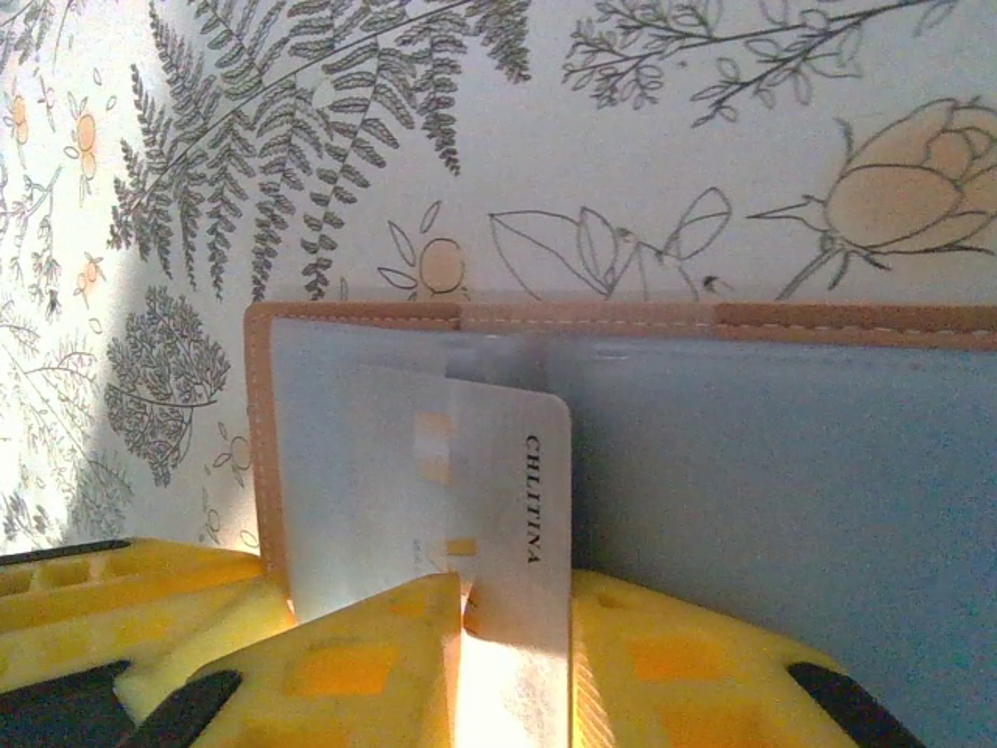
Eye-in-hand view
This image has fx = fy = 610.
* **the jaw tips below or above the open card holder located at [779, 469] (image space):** below
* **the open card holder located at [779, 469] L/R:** right
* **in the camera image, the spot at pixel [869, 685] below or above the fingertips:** below
